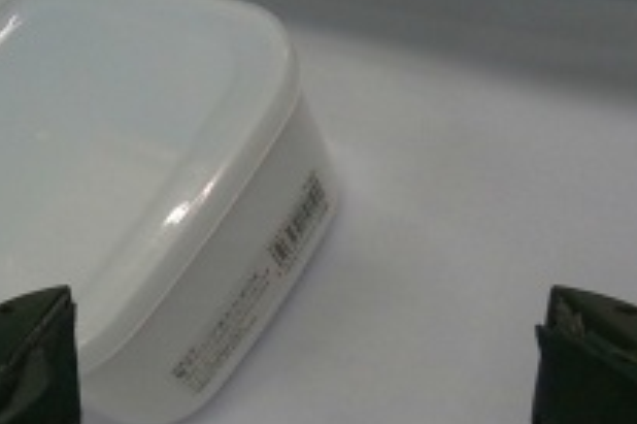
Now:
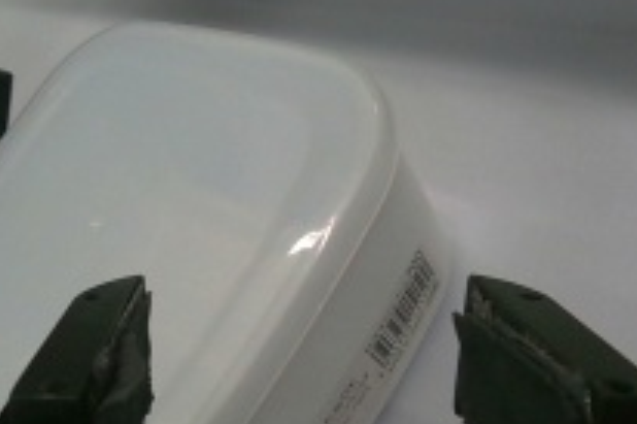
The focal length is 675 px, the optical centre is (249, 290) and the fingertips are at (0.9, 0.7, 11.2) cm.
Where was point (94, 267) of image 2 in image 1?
[35, 172]
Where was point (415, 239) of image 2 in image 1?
[311, 163]
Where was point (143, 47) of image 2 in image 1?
out of view
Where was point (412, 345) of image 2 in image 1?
[307, 250]
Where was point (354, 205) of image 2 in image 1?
[258, 129]
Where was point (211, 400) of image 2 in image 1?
[128, 286]
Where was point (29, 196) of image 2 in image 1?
out of view
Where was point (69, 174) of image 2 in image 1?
[12, 98]
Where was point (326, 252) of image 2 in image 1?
[229, 170]
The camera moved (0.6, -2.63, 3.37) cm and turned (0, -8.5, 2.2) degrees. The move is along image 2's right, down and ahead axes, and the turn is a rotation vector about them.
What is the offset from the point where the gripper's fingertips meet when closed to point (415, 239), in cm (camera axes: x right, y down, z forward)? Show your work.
In image 1: (311, 163)
Lens distortion: small
Corrected for the turn = (311, 163) rotated by (0, 8.5, -2.2) degrees = (409, 156)
Shift in y = 156 − 239 = -83 px
Pixels from centre = 156 − 290 = -134 px
Depth = (focal length × move down − pixels from centre × move ahead) / shift = (675 × (-2.63) − (-134) × 3.37) / (-83) = (-1775.25 − (-451.58)) / (-83) = -1323.67 / (-83) = 15.9 cm
Right of the camera = (x − centre x) × depth / focal length = (415 − 249) × 15.9 / 675 = 3.9 cm
Down from the camera = (y − centre y) × depth / focal length = (239 − 290) × 15.9 / 675 = -1.2 cm
Offset = (right, down, depth) − fingertips = (3.9, -1.2, 15.9) − (0.9, 0.7, 11.2) = (3.0, -1.9, 4.7) cm
Would the fingertips close on that exact spot? no
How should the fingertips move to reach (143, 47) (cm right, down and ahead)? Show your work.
In image 1: out of view, so can't triangulate
Depth ≈ 18.1 cm
Right of the camera = (x − centre x) × depth / focal length = (143 − 249) × 18.1 / 675 = -2.8 cm
Down from the camera = (y − centre y) × depth / focal length = (47 − 290) × 18.1 / 675 = -6.5 cm
Offset = (right, down, depth) − fingertips = (-2.8, -6.5, 18.1) − (0.9, 0.7, 11.2) = (-3.7, -7.2, 6.9) cm
Would the fingertips close on that exact spot? no
